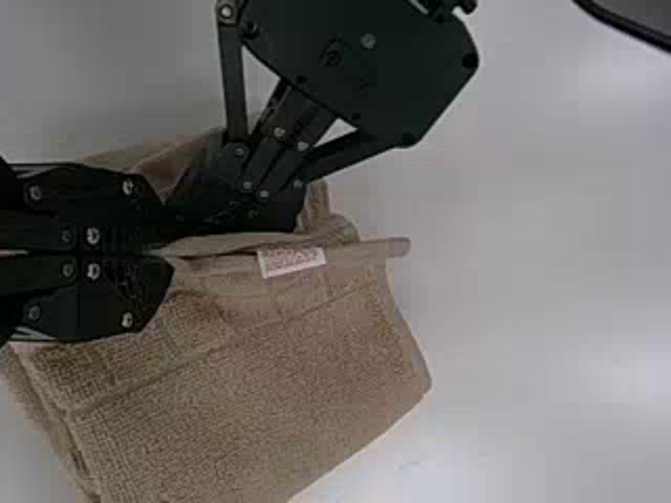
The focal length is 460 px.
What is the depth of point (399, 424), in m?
0.336
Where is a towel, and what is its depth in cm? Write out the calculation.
Position in the image: (212, 407)
Edges: (71, 471), (385, 272)
Span in pixels = √((385 - 71)² + (471 - 272)²) = 372 px
Actual span ≈ 19.1 cm
Depth = focal length × actual span / span in pixels = 460 × 19.1 / 372 = 23.6 cm
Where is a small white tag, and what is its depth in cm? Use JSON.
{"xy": [284, 263], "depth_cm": 19.9}
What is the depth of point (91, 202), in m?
0.149
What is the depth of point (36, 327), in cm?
13.0
